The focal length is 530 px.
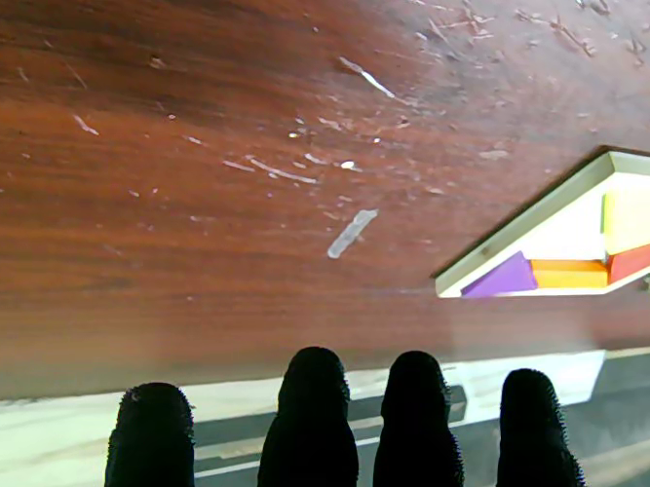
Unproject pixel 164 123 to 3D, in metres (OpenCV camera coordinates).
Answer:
(-0.050, -0.038, 0.181)

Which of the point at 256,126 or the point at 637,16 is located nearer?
the point at 637,16

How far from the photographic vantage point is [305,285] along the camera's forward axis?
13.27 inches

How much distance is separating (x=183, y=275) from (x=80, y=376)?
0.783 feet

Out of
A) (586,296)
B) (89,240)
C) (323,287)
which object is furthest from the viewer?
(586,296)

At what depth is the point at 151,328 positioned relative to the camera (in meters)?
0.379

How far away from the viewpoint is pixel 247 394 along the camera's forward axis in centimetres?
59.4

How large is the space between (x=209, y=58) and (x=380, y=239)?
0.495 ft

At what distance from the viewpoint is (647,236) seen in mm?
301

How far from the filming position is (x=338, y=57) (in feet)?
0.522

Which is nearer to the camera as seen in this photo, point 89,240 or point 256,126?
point 256,126

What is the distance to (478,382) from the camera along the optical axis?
2.317ft

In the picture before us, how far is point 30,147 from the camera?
0.612 feet

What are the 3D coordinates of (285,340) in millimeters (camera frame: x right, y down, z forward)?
(-31, 81, 454)

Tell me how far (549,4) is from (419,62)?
41mm

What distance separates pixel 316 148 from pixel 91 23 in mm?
82

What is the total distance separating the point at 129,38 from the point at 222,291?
20.1cm

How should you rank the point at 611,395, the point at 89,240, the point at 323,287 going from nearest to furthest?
1. the point at 89,240
2. the point at 323,287
3. the point at 611,395

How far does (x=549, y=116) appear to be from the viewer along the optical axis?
19.4 centimetres

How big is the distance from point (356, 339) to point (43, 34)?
38.2cm

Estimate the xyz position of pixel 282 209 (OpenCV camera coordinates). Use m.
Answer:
(-0.018, -0.015, 0.243)

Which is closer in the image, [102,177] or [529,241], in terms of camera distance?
[102,177]

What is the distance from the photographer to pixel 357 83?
6.68 inches
